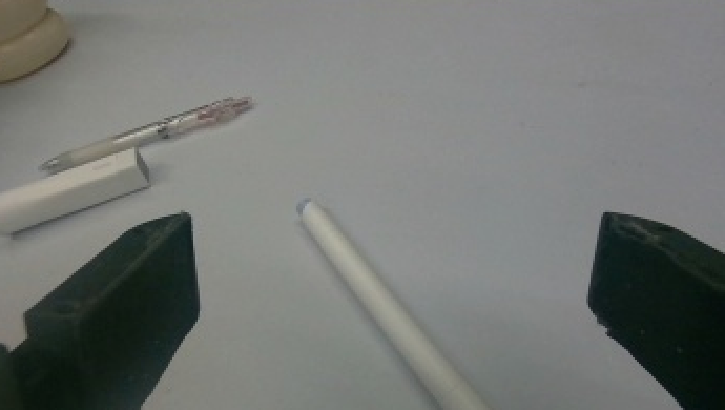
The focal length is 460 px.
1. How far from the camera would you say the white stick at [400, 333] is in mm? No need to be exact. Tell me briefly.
I'd estimate 184 millimeters.
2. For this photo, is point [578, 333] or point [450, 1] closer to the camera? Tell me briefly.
Point [578, 333] sits closer.
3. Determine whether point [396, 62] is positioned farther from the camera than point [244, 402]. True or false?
True.
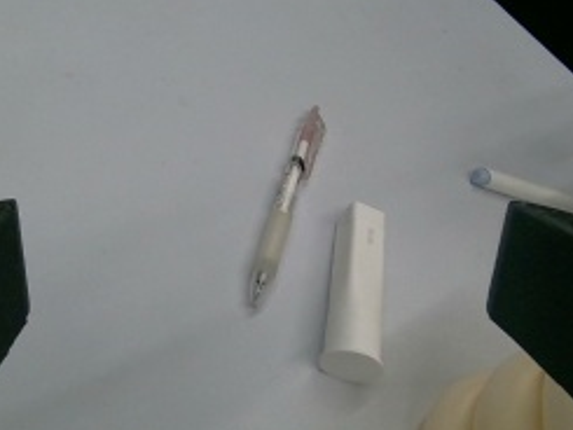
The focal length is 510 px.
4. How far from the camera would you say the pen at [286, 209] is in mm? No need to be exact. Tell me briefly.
I'd estimate 263 millimeters.
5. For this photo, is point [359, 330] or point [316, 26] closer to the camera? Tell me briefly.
Point [359, 330] sits closer.
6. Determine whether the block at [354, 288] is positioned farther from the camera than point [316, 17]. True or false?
False.
